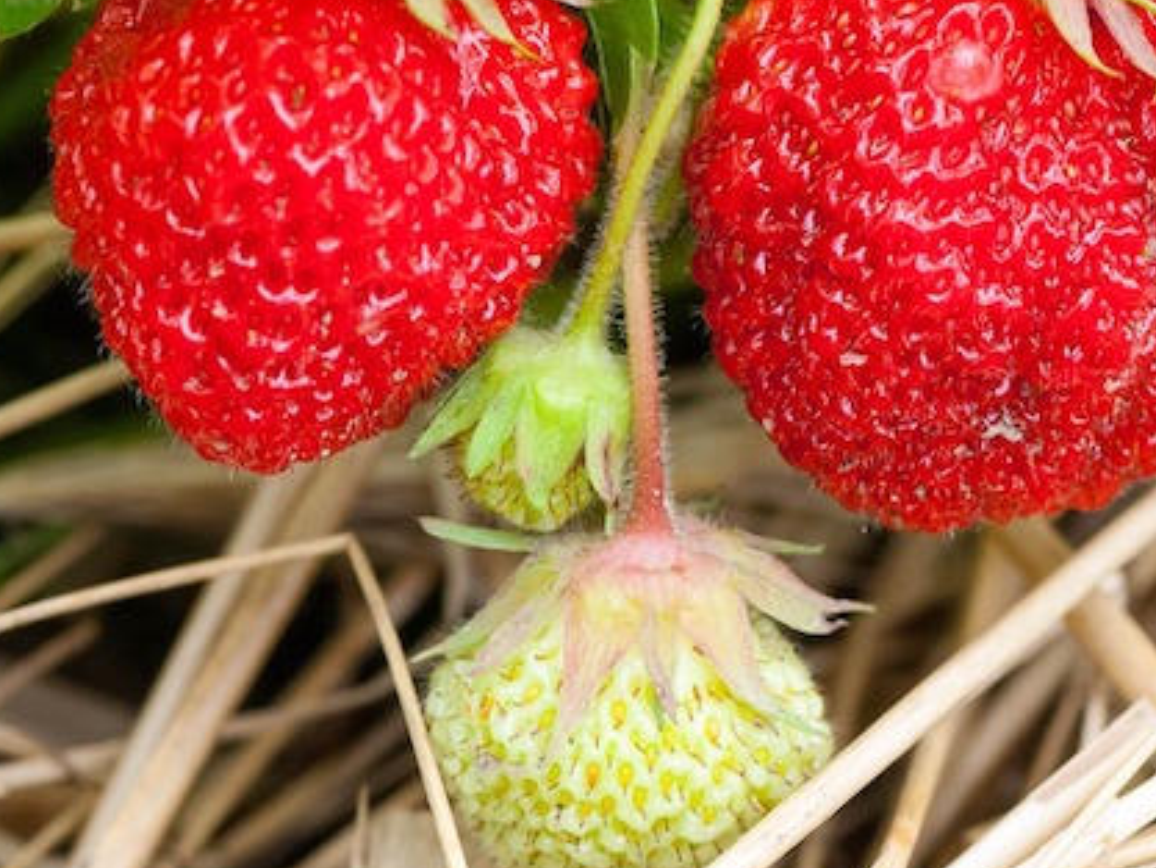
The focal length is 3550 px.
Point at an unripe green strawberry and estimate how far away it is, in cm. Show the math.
Location: (630, 711)
Edge pixels: (475, 833), (797, 583)
Apparent size = √((797 − 475)² + (833 − 583)²) = 408 px
Physical size ≈ 2.5 cm
Distance from the camera = focal length × physical size ÷ apparent size = 3550 × 2.5 ÷ 408 = 21.8 cm
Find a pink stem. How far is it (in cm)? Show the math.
Location: (644, 397)
Edge pixels: (638, 217), (652, 533)
Apparent size = √((652 − 638)² + (533 − 217)²) = 316 px
Physical size ≈ 2.0 cm
Distance from the camera = focal length × physical size ÷ apparent size = 3550 × 2.0 ÷ 316 = 22.5 cm
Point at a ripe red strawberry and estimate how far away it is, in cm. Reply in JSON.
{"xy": [979, 237], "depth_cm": 21.8}
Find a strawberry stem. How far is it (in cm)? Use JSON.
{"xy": [658, 115], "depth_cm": 22.1}
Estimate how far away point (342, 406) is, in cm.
21.8
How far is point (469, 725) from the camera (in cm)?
22.3
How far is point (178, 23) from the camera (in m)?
0.215
